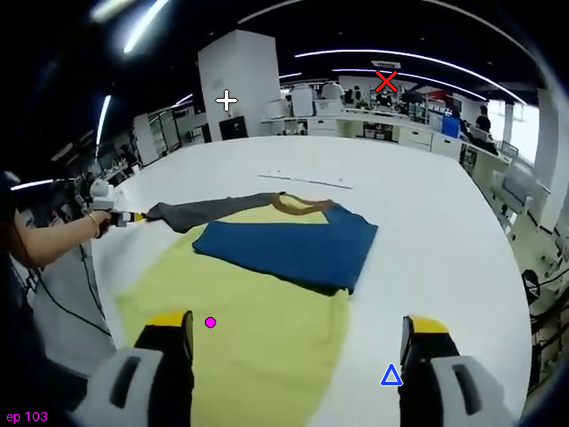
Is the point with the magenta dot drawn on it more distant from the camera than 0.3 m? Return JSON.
{"result": false}
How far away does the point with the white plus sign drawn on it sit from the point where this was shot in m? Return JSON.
{"result_m": 2.366}
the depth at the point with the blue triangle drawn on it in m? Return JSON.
{"result_m": 0.132}
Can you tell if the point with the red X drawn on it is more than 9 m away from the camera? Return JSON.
{"result": false}
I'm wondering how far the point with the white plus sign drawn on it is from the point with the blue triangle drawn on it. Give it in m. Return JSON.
{"result_m": 3.378}
